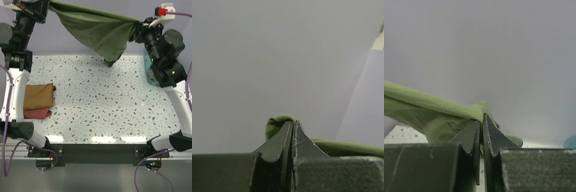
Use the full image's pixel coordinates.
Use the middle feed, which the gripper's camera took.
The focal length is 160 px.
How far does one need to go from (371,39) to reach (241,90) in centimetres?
72.0

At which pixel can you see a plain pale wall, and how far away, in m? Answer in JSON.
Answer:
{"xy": [252, 60], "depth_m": 0.478}

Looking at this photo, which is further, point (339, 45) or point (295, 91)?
point (339, 45)

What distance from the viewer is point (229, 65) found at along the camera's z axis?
1.472ft

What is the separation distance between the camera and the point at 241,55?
1.496 feet

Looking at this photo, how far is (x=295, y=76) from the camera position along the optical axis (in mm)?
595

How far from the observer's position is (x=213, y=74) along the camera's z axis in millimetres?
435

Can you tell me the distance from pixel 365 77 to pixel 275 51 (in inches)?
23.30

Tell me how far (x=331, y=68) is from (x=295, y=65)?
215mm

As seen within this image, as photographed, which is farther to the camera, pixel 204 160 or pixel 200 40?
pixel 200 40

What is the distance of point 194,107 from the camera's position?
44.0cm

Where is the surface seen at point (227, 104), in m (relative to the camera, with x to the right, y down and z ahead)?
(-0.182, 0.027, 0.489)

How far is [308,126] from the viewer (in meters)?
0.770

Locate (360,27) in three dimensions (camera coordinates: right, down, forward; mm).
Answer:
(341, -324, 706)

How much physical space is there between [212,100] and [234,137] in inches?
6.41

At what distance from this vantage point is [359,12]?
2.178 ft

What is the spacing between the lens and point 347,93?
866 mm

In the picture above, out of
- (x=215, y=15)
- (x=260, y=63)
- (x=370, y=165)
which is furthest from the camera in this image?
(x=260, y=63)
